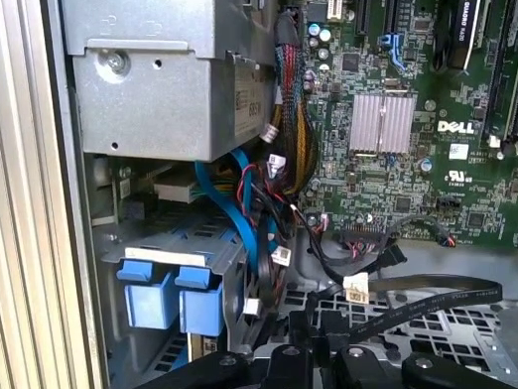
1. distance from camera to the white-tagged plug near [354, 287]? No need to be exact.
It's 22 cm away.
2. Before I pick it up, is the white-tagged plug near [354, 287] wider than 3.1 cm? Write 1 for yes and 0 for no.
0
